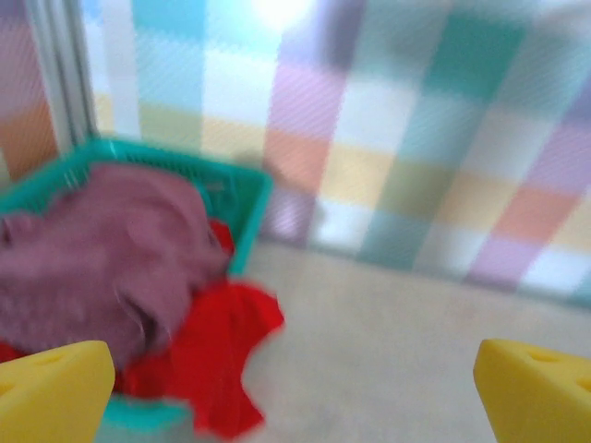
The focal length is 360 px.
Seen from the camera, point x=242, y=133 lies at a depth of 48.3 cm.
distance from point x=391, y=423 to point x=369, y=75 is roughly 37.9 cm
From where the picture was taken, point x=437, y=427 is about 36.2 cm away.
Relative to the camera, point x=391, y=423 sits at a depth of 35.8 cm.
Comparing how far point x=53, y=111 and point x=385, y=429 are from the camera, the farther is point x=53, y=111.
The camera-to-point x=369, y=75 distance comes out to 42.4 cm.
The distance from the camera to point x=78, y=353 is 8.1 cm.
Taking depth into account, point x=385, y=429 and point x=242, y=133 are 38.2 cm apart.
